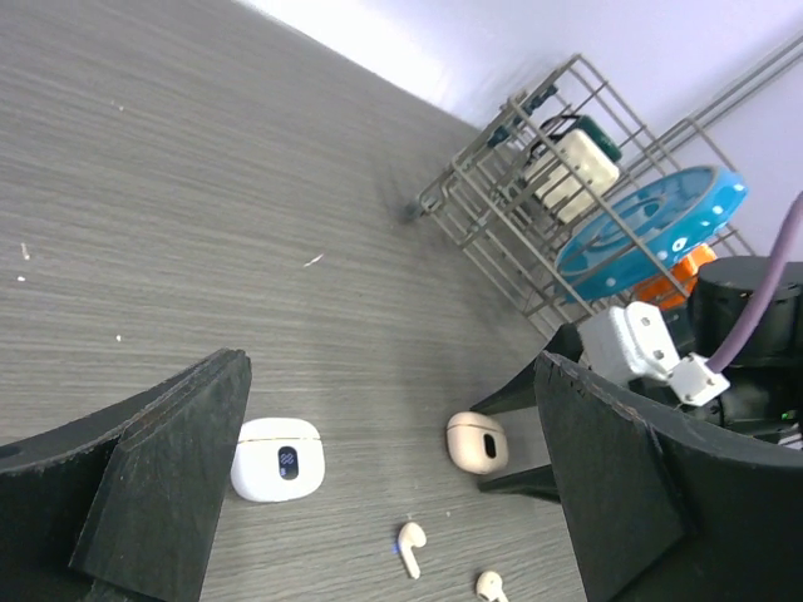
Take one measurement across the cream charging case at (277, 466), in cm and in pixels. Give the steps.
Physical size ≈ 4.4 cm
Opposite edges: (277, 418), (277, 501)
Size in pixels = 501 − 418 = 83 px
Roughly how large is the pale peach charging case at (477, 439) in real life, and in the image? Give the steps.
Physical size ≈ 4.4 cm
Opposite edges: (477, 413), (477, 473)
Size in pixels = 473 − 413 = 60 px
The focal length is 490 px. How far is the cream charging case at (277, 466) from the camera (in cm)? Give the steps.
Distance from the camera = focal length × physical size / size in pixels = 490 × 4.4 / 83 = 26.0 cm
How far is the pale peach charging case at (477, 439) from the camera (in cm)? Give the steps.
Distance from the camera = focal length × physical size / size in pixels = 490 × 4.4 / 60 = 35.9 cm
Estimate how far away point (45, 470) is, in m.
0.064
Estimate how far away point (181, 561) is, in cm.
10.3
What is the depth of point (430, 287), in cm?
46.5
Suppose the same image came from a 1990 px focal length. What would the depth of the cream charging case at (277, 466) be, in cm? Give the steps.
Distance from the camera = focal length × physical size / size in pixels = 1990 × 4.4 / 83 = 105.5 cm
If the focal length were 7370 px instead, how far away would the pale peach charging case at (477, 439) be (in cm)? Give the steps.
Distance from the camera = focal length × physical size / size in pixels = 7370 × 4.4 / 60 = 540.5 cm
